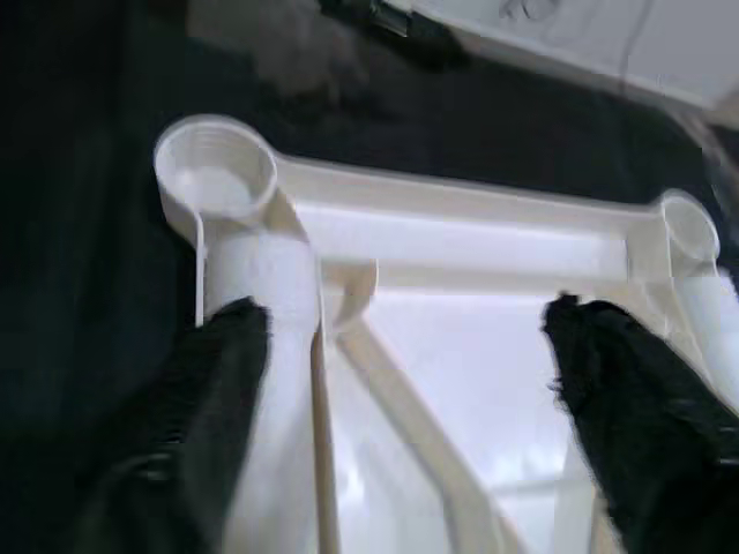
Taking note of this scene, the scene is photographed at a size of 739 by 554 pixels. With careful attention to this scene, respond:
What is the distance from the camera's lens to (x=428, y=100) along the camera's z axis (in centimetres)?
34.3

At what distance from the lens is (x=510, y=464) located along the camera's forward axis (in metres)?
0.23

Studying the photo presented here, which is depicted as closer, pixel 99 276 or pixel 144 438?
pixel 144 438

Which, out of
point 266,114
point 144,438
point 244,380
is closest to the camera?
point 144,438

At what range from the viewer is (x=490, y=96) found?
0.37 metres

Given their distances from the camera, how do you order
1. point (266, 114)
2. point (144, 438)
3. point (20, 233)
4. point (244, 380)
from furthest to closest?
point (266, 114)
point (20, 233)
point (244, 380)
point (144, 438)

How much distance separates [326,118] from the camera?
300 millimetres

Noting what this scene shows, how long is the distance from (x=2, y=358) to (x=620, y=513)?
215 mm

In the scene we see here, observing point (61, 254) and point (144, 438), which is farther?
point (61, 254)

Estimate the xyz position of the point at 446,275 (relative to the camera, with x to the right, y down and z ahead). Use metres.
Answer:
(0.041, 0.001, 0.258)

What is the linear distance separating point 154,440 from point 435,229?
9.13 inches

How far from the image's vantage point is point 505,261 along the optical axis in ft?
0.94

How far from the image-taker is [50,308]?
197 millimetres

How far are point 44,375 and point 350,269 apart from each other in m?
0.14

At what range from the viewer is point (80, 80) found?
24.7 centimetres

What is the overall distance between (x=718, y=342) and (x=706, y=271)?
53 millimetres

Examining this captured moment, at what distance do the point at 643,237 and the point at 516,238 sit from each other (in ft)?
0.34

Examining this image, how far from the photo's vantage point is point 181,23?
0.29m

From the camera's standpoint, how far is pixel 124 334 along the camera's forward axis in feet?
0.67

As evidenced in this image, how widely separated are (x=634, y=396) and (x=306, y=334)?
0.14 m

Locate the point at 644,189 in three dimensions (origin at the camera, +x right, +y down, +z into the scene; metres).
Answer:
(0.228, -0.070, 0.391)

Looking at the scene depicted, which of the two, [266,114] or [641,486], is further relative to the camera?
[266,114]

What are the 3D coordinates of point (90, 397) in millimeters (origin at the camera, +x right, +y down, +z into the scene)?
(-114, 50, 190)
